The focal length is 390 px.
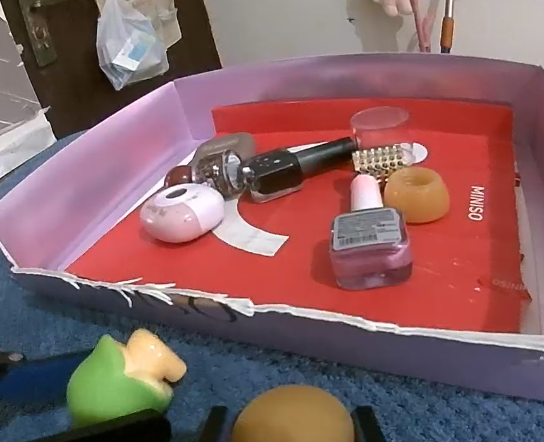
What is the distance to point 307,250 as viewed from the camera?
0.643 feet

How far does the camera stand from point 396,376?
4.92 inches

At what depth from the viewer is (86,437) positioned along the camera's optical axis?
0.10 m

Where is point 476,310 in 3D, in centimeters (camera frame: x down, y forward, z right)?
(3.2, 13.6, 8.1)

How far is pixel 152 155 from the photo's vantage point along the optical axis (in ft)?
1.13

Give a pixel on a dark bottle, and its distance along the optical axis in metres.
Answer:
[282, 173], 0.241 metres

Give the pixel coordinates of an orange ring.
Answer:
(417, 195)

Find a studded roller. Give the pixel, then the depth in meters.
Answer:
(381, 158), 0.218 meters

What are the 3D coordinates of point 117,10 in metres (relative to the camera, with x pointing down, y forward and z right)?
(-0.611, 0.905, -0.418)

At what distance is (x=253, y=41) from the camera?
138.2cm

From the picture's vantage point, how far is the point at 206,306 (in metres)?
0.13

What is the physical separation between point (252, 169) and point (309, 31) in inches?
48.50

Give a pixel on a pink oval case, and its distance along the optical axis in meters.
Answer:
(181, 212), 0.214 meters

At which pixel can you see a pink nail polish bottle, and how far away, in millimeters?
(369, 243), 155 millimeters

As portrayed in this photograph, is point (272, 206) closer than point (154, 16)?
Yes

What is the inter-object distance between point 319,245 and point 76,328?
14.0cm

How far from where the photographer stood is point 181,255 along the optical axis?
0.22 m

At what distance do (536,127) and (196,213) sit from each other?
0.771 ft

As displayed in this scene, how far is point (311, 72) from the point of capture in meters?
0.30

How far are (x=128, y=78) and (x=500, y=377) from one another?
106.3 centimetres

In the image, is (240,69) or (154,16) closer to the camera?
(240,69)

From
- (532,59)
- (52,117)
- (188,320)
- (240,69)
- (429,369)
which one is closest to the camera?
(429,369)
